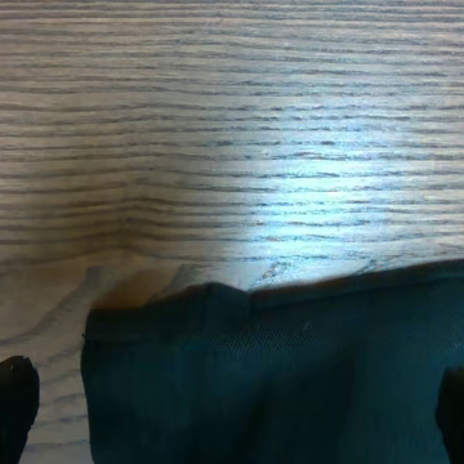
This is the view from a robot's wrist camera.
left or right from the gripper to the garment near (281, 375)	right
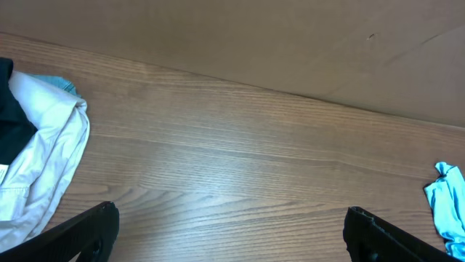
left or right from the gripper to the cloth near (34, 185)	left
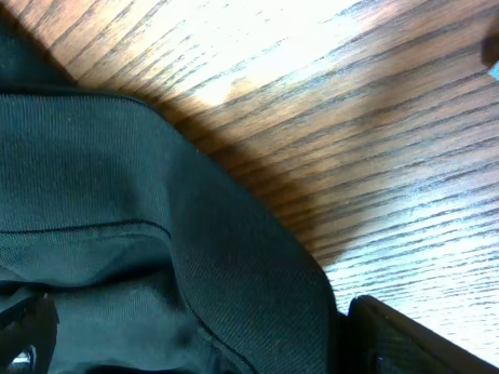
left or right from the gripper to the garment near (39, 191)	left
